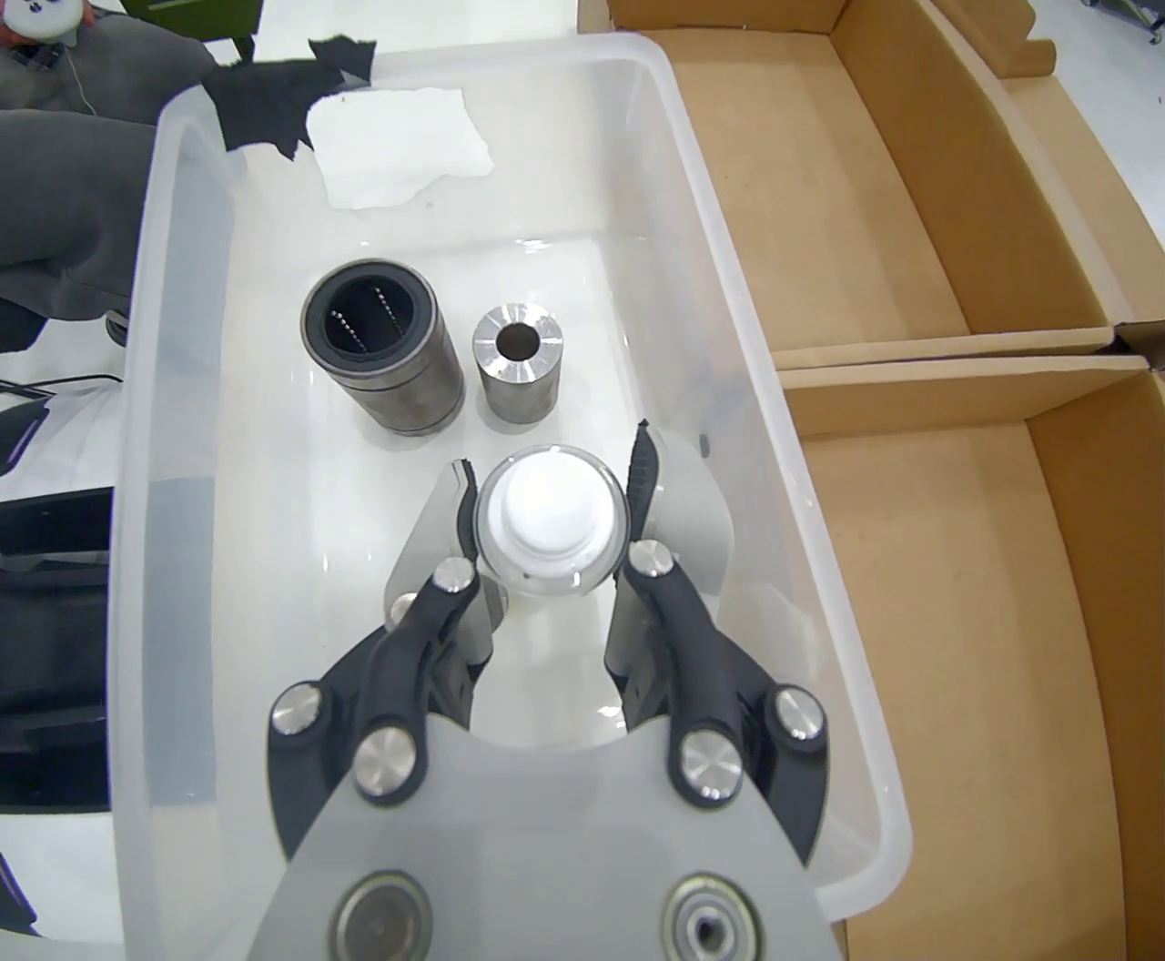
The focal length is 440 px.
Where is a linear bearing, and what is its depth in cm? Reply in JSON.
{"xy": [382, 359], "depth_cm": 16.0}
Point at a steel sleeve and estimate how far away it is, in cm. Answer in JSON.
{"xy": [518, 364], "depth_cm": 18.3}
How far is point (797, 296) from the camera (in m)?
0.254
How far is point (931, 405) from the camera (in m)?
0.199
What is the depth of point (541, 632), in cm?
20.6
